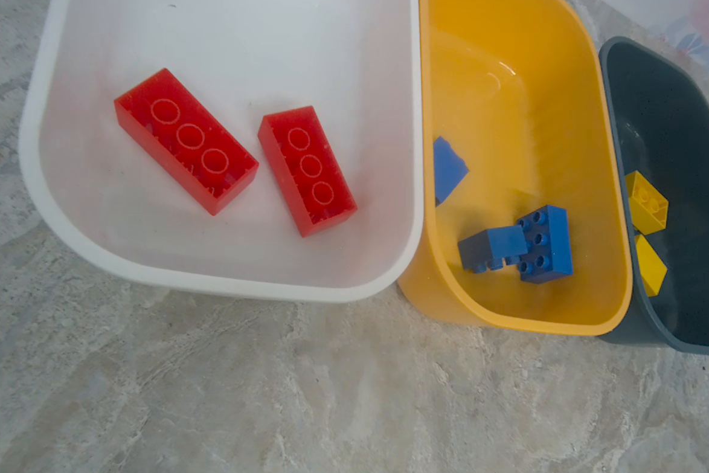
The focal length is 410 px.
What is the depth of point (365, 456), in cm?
23.2
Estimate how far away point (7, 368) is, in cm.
17.3
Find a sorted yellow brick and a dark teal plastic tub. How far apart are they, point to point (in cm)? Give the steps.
Sorted yellow brick: at (647, 203), depth ≈ 37.6 cm
Dark teal plastic tub: at (703, 316), depth ≈ 36.3 cm
Difference in the image plane ≈ 10.5 cm
Depth difference = 37.6 - 36.3 = 1.3 cm
Total distance = sqrt(difference in the image plane^2 + depth difference^2) = sqrt(10.5^2 + 1.3^2) = 10.6 cm
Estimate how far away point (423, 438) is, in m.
0.250
